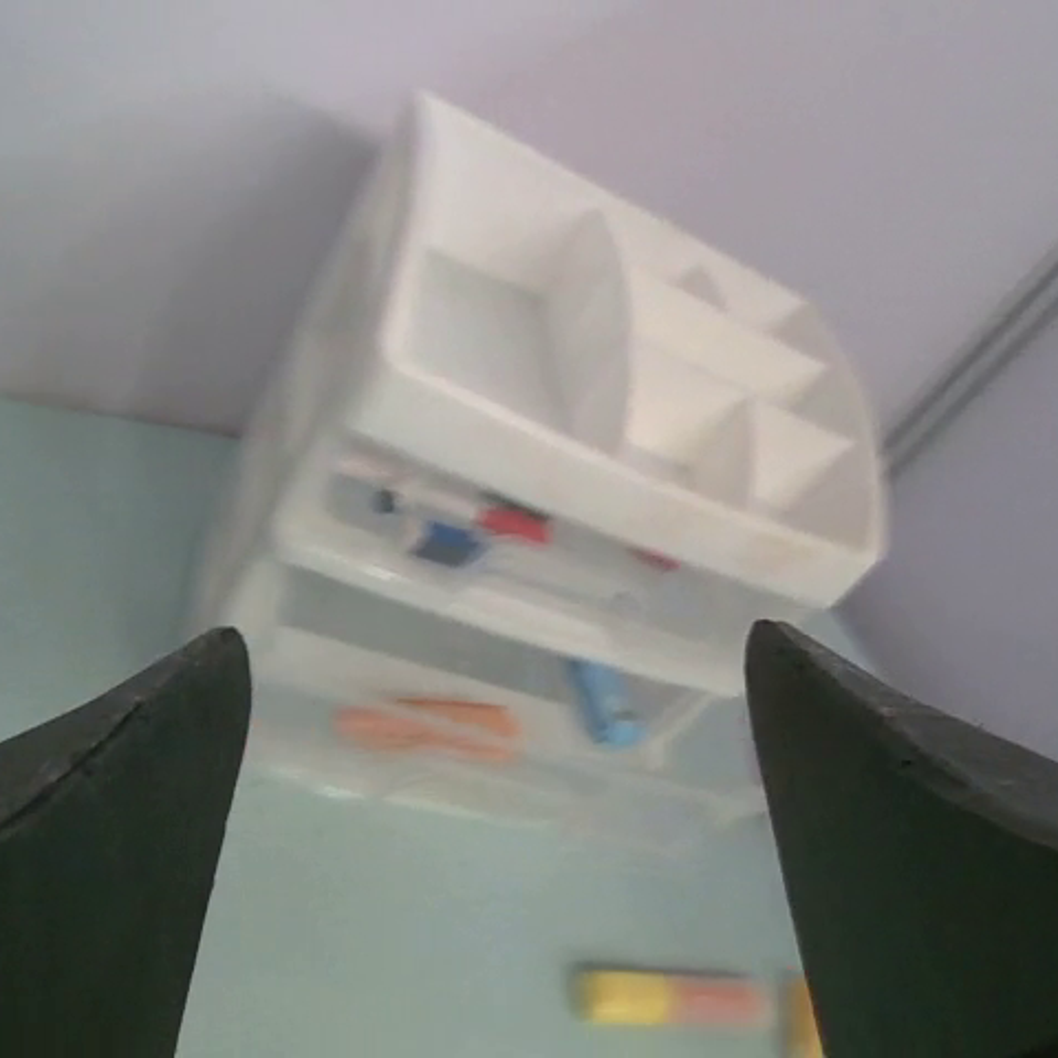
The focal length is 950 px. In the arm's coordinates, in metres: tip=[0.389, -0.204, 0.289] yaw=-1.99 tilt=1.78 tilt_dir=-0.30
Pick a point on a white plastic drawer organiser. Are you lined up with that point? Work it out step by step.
White plastic drawer organiser: at (560, 483)
Going straight down, the gripper lands: below the picture
Gap right in the picture ~ 0.060 m
Gap up in the picture ~ 0.175 m
Picture right, in the arm's axes = (cos(yaw), sin(yaw)) = (cos(-1.99), sin(-1.99)) = (-0.407, -0.913)
Picture up, in the arm's axes = (-sin(yaw), cos(yaw)) = (0.913, -0.407)
Move = gap right * picture right + gap up * picture up = 0.060 * (-0.407, -0.913) + 0.175 * (0.913, -0.407) = (0.135, -0.126) m
Target = tip + move = (0.389, -0.204) + (0.135, -0.126) = (0.524, -0.330) m
Distance to move = sqrt(0.135**2 + (-0.126)**2) = 0.185 m
Lined up (within 0.02 m)? 0.185 >= 0.02, so no
